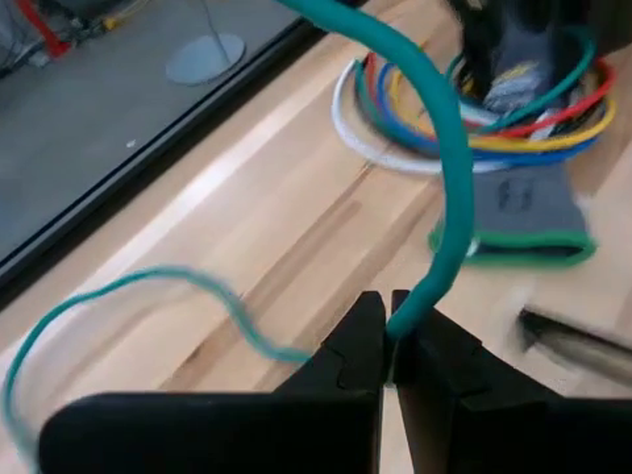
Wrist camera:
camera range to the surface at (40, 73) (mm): 2494
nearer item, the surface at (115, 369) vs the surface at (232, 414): surface at (232, 414)
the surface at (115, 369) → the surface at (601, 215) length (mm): 289
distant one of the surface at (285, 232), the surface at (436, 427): surface at (285, 232)
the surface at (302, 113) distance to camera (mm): 342
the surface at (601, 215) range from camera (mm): 227
